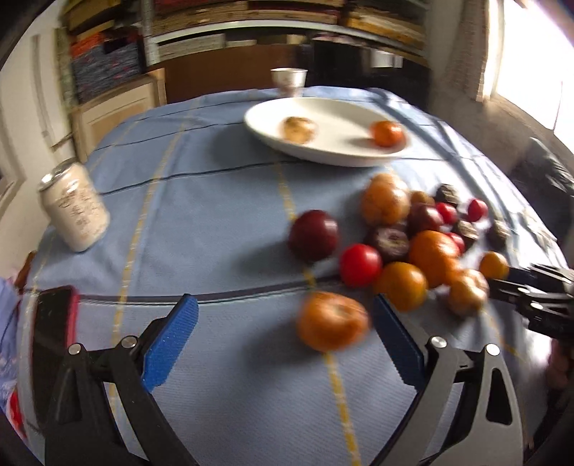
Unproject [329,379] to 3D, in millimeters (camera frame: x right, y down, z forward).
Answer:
(28, 89, 114)

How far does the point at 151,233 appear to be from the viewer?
19.1 centimetres

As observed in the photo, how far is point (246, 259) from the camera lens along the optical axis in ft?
0.579

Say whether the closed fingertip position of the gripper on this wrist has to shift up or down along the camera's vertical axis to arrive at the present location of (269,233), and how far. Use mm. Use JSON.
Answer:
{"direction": "up", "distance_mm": 37}

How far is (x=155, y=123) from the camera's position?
401 millimetres

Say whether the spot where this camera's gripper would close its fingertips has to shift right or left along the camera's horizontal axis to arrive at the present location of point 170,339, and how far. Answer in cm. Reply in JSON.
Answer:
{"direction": "left", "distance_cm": 4.8}

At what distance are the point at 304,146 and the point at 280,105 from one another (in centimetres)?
19.9

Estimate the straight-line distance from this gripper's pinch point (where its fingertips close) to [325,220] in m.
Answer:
0.064

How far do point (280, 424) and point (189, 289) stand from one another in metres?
0.116

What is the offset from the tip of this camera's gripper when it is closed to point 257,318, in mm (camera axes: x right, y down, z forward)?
(-18, 22, 13)

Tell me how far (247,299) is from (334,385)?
8.5cm

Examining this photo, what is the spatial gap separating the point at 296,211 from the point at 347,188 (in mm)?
71

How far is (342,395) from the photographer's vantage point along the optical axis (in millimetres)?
106

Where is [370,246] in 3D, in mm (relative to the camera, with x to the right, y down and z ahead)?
(69, 8, 167)

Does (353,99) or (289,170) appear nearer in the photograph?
(289,170)

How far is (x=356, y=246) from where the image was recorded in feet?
0.505

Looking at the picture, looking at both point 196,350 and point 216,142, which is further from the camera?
point 216,142

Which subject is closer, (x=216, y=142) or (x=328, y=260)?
(x=328, y=260)

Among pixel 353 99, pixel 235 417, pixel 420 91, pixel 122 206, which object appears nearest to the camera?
pixel 235 417

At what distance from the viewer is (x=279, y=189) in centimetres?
23.5

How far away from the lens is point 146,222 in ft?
0.661

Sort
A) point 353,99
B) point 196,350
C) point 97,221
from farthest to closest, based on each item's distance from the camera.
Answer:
point 353,99 > point 97,221 > point 196,350

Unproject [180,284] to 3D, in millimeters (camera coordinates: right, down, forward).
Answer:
(-81, 38, 159)

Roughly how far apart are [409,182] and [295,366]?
263 mm

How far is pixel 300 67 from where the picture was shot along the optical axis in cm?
103.8

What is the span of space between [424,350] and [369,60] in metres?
2.986

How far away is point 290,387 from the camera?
0.112m
